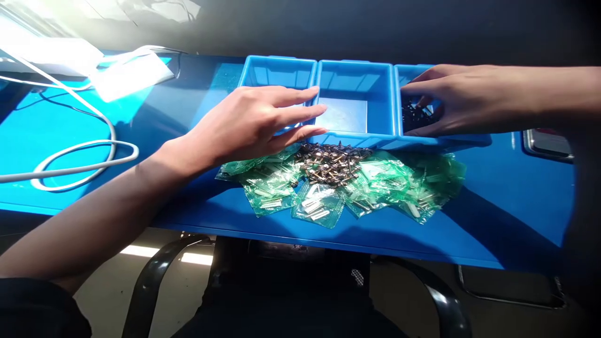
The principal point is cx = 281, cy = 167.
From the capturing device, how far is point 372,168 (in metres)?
0.188

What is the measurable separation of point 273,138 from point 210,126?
59 mm

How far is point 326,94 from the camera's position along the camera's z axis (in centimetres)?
24.7

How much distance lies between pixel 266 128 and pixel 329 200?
140 mm

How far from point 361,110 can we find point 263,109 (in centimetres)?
19.8

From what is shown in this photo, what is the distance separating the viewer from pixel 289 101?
0.142 metres

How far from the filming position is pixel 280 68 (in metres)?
0.216

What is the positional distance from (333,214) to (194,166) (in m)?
0.172

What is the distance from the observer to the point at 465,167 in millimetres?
196

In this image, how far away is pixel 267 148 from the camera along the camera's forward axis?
150 millimetres

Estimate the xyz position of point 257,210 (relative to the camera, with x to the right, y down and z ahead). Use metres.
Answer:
(-0.030, 0.072, 0.186)

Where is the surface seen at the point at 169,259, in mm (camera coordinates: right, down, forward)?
(-210, 230, 279)

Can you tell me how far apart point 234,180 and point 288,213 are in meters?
0.092

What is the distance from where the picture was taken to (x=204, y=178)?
19.9 cm

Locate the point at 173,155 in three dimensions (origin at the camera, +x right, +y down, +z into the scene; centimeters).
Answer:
(-10.1, -1.5, 13.9)

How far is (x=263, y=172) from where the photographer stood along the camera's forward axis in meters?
0.193

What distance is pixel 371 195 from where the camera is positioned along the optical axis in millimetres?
187
